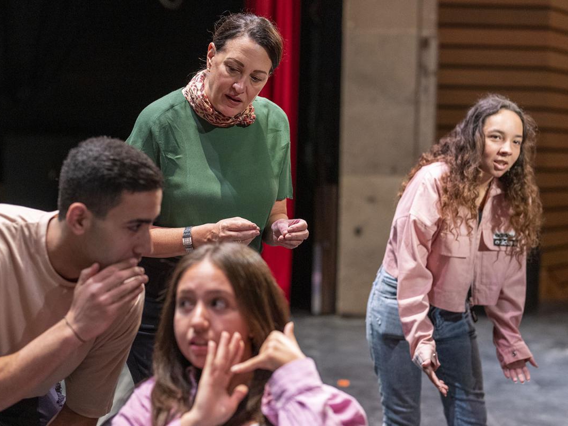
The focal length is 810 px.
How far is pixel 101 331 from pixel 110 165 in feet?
1.14

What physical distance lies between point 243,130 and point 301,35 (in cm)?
417

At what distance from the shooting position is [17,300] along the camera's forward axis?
1809mm

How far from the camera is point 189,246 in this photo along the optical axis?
2.18 m

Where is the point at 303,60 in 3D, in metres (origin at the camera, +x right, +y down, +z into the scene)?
(0.15, -1.20, 6.40)

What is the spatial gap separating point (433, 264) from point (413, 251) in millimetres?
133

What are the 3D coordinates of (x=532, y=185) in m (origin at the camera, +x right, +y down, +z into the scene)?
(0.82, -0.09, 2.70)

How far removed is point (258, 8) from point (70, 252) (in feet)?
12.9

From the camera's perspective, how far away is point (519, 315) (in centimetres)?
266

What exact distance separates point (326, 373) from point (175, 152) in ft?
8.69

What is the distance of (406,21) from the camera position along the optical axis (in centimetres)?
618

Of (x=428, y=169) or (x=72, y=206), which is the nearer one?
(x=72, y=206)

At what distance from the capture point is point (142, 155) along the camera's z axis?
5.74 feet

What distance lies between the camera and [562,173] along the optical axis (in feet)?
27.3

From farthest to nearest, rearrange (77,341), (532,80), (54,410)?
1. (532,80)
2. (54,410)
3. (77,341)

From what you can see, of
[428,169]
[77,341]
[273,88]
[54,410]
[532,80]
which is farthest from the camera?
[532,80]

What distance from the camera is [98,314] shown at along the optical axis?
5.45 feet

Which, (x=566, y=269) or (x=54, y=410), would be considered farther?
(x=566, y=269)

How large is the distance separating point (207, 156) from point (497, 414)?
2414mm

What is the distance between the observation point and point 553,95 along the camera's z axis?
7.89 m

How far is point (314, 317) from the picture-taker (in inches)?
250

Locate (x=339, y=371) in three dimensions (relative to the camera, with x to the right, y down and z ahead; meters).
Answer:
(0.32, 0.91, 4.70)
